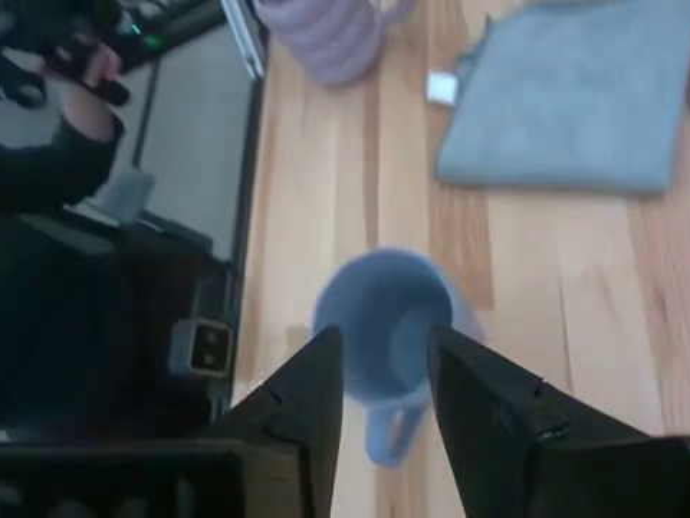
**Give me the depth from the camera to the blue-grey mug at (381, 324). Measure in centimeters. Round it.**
~33 centimeters.

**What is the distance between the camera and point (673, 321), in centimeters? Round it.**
~27 centimeters.

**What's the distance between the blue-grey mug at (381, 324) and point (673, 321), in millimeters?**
~176 millimeters.

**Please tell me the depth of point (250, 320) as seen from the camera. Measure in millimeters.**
~428 millimeters.

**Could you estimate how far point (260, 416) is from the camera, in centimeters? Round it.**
~6 centimeters.

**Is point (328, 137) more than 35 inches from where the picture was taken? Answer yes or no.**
No.

